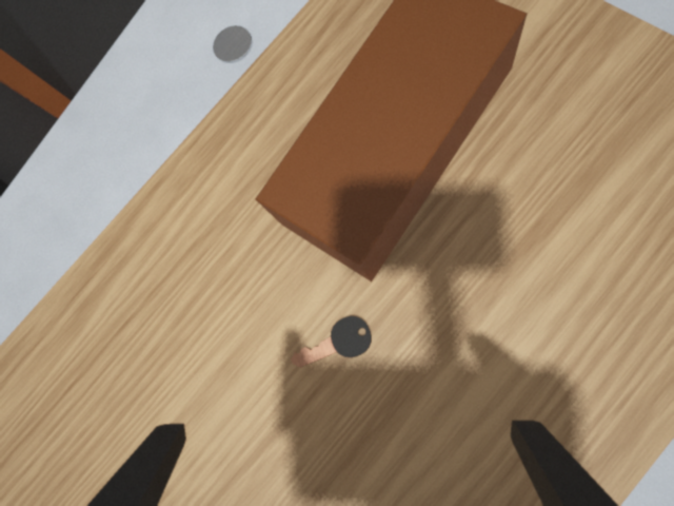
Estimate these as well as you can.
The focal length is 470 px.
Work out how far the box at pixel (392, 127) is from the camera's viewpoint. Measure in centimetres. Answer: 20.4cm
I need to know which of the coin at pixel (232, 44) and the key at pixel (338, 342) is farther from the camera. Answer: the coin
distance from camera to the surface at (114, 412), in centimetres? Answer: 24.2cm
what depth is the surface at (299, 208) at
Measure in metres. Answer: 0.203m
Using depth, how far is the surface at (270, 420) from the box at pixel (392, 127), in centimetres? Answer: 14.9cm
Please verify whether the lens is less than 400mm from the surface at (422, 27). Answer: yes
